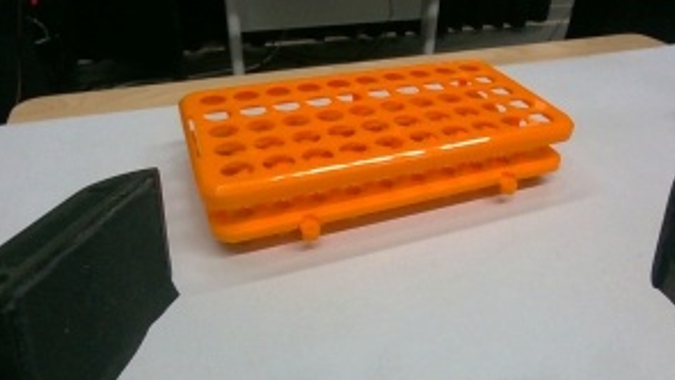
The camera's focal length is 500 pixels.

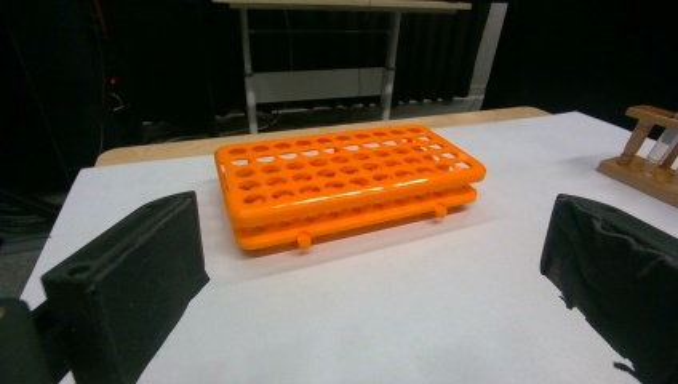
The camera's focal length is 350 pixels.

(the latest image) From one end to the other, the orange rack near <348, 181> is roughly 9.4 inches.
